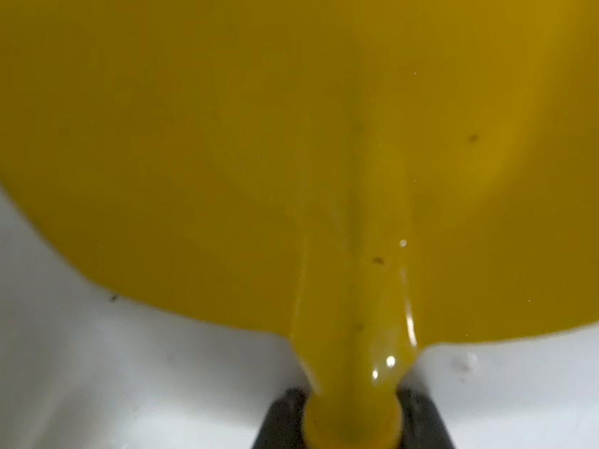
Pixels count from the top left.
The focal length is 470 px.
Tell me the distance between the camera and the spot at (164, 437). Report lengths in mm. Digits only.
109
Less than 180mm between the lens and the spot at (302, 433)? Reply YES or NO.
YES
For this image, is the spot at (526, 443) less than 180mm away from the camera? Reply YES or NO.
YES
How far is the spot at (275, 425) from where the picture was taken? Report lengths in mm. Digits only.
81
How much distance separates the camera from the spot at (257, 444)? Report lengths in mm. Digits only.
78
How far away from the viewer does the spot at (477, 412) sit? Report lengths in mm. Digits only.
95
